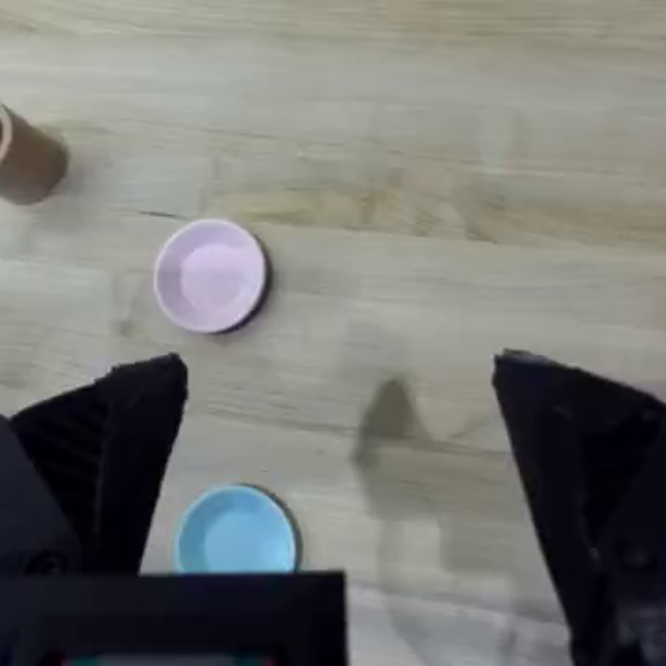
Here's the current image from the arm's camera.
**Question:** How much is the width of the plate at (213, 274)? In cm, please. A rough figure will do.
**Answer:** Something like 8 cm.

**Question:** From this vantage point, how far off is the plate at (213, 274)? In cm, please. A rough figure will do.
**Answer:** It's about 46 cm away.

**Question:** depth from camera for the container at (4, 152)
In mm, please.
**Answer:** About 449 mm from the camera.

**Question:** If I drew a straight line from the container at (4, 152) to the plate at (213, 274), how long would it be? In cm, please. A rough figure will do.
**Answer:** It comes to 16 cm.

